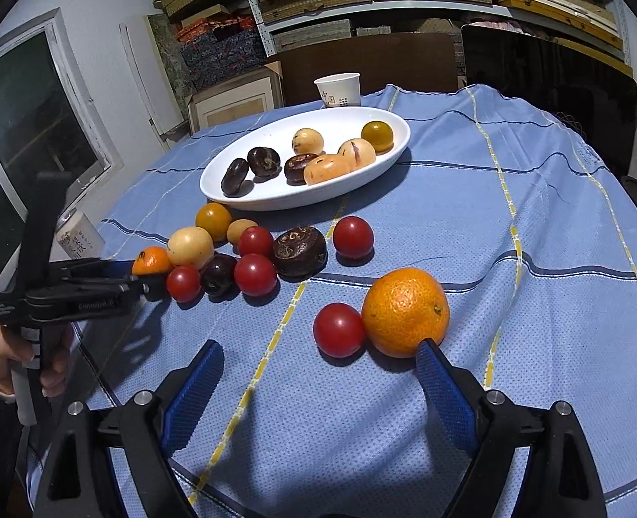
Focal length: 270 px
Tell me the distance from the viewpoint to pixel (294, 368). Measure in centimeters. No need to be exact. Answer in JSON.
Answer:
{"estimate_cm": 15}
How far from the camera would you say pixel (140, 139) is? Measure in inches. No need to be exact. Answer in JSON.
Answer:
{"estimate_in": 45}
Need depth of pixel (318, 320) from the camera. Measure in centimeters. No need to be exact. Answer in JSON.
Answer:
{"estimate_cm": 14}
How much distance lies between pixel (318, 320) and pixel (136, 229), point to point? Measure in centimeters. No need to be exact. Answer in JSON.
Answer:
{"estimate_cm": 35}
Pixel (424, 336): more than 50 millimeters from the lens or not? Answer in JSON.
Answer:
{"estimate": true}
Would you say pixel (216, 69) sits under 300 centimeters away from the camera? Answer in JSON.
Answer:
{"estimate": true}
